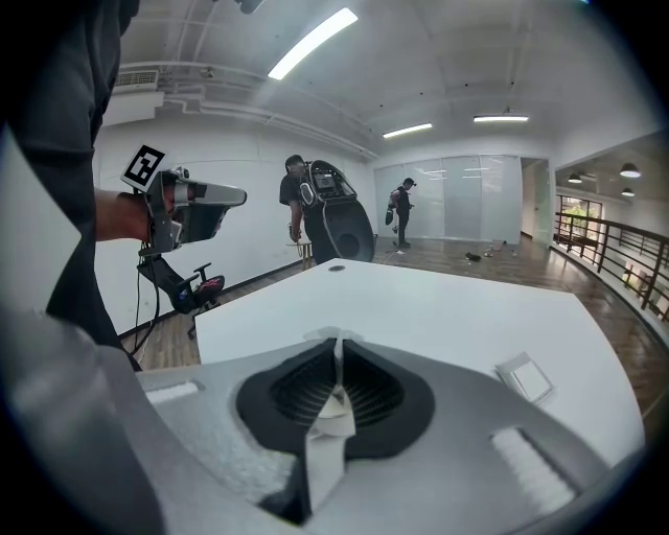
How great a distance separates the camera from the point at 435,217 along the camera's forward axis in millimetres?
3888

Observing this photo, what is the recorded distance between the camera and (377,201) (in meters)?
4.821

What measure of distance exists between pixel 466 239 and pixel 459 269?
88.83 inches

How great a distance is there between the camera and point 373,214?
5.049 meters

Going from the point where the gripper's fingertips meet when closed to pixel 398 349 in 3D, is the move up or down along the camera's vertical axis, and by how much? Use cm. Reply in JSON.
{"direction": "down", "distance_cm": 7.0}

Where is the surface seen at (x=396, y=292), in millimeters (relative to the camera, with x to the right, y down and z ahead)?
(139, 60, 376)

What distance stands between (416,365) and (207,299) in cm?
185.1

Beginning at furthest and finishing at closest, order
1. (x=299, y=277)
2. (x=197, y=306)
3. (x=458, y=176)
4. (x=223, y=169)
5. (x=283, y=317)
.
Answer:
(x=458, y=176) → (x=223, y=169) → (x=197, y=306) → (x=299, y=277) → (x=283, y=317)

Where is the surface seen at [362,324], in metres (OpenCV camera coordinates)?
(0.041, 0.105, 0.283)

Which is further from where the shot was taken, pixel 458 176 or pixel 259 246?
pixel 458 176

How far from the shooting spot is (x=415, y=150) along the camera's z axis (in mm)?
3589

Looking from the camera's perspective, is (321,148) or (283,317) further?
(321,148)

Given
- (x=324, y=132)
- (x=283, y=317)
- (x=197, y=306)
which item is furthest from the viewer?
(x=324, y=132)

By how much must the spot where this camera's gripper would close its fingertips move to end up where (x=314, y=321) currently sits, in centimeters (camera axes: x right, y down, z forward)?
(-4.5, 5.4, 19.9)

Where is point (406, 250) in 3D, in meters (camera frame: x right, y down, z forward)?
(1.447, -0.382, 3.322)

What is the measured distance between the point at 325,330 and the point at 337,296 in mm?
125

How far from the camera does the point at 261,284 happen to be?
237.5 cm

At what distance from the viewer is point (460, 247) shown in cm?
304.5

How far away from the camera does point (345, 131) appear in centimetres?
329.2

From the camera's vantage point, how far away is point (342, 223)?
3.108 feet

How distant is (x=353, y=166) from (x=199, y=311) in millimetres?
4759

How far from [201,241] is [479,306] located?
2.778 metres

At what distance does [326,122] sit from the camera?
2856 mm

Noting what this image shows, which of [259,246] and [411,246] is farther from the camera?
[411,246]

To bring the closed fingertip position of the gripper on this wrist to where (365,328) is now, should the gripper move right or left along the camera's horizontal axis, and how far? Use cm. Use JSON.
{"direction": "right", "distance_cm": 5.2}

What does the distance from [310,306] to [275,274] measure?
2656 mm

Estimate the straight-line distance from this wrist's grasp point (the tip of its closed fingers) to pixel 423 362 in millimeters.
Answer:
165
